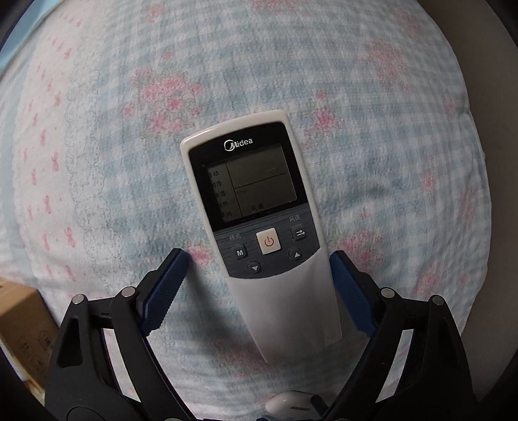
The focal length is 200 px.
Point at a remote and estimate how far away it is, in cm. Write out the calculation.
Pixel: (259, 226)
Endpoints: (215, 254), (320, 223)
Size in the image = sqrt((320 - 215)**2 + (254 - 223)**2) = 109 px
Physical size ~ 5.4 cm
Distance from the camera = focal length * physical size / size in the image = 200 * 5.4 / 109 = 9.9 cm
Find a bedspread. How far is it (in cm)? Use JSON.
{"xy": [96, 145], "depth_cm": 9.5}
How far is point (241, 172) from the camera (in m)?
0.090
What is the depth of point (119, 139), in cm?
9.6
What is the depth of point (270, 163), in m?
0.091
